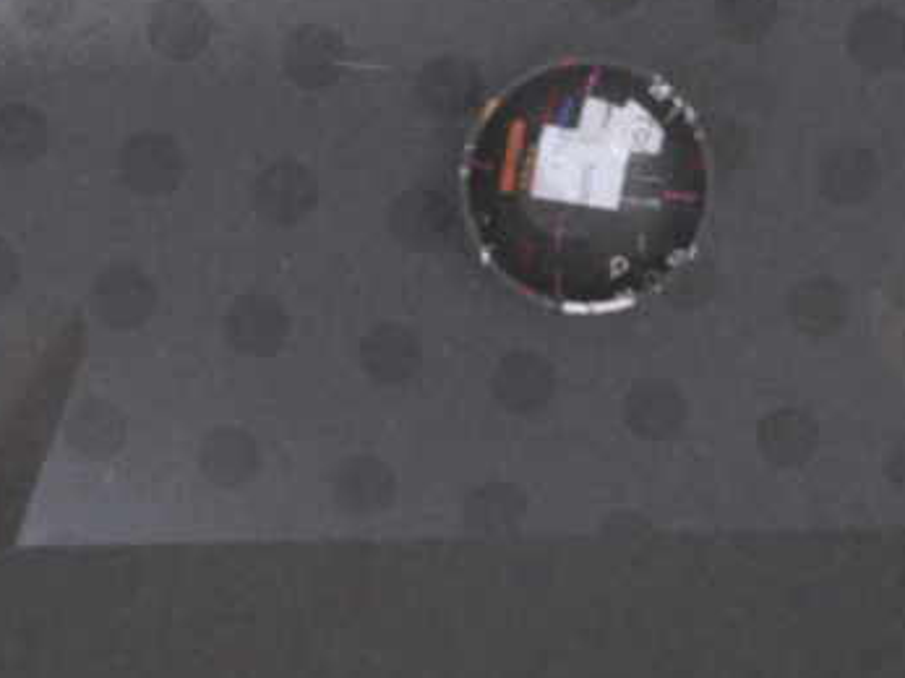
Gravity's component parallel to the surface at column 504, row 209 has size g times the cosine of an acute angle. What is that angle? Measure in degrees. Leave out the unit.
53
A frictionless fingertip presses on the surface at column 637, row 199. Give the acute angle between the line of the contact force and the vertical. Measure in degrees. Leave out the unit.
34
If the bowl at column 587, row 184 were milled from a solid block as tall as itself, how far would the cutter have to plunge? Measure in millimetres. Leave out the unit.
30
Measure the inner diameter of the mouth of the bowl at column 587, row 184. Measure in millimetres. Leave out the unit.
86
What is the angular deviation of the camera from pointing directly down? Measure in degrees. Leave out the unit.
9
